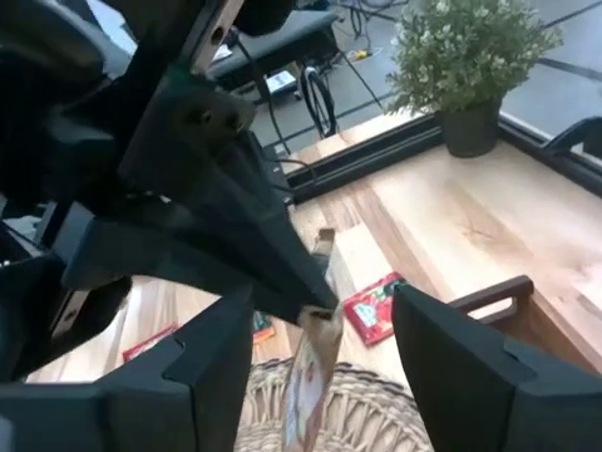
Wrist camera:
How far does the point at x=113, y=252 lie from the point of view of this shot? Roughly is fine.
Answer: Roughly 12 centimetres.
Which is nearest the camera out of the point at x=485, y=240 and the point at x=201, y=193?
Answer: The point at x=201, y=193.
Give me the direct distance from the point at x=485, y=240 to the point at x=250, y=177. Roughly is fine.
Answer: Roughly 37 centimetres.
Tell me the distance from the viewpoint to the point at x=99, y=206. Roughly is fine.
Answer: Roughly 12 centimetres.
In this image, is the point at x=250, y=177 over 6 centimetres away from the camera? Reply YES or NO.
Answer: YES.
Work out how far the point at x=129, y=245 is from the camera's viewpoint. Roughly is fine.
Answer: Roughly 12 centimetres.
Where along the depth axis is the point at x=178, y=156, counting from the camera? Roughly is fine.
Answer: Roughly 11 centimetres.
